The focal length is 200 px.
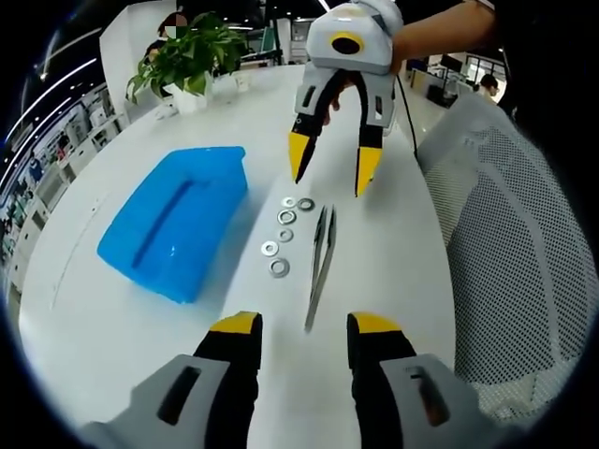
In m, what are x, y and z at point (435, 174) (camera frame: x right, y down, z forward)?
(0.218, -0.083, 0.265)

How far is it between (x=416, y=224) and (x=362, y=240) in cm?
6.8

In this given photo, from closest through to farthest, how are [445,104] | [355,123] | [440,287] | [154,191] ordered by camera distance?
[440,287]
[154,191]
[355,123]
[445,104]

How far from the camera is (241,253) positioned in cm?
17.3

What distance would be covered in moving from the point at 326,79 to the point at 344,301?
7.89 inches

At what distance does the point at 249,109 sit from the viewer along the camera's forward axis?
0.429 meters

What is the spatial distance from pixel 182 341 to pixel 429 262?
0.766ft

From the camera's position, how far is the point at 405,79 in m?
3.760

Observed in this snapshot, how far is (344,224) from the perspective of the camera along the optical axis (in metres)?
0.193

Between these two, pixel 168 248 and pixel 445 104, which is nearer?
pixel 168 248

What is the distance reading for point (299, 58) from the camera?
4066mm

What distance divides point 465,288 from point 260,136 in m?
0.383

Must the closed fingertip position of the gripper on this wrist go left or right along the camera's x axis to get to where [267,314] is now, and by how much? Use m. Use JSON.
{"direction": "left", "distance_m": 0.031}

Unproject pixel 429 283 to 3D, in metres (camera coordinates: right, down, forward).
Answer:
(0.114, 0.054, 0.147)

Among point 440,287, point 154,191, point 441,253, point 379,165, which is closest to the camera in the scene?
point 440,287

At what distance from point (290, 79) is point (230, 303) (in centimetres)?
89.9

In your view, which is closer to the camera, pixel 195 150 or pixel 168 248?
pixel 168 248

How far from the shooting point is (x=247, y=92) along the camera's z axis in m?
0.575

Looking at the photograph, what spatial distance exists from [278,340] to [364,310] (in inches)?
2.74

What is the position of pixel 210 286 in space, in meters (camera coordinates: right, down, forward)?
(-0.081, 0.054, 0.152)

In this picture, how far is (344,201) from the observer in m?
0.212

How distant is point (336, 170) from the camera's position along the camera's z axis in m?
0.248

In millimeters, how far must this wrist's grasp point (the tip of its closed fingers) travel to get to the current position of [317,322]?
25

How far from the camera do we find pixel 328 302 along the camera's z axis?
0.144m

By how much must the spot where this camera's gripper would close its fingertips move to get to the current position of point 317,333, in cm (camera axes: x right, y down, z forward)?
(0.7, 2.1, 1.4)

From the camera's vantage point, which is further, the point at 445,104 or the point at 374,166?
the point at 445,104

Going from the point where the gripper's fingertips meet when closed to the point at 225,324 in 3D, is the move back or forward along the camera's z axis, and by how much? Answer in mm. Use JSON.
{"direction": "back", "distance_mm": 27}
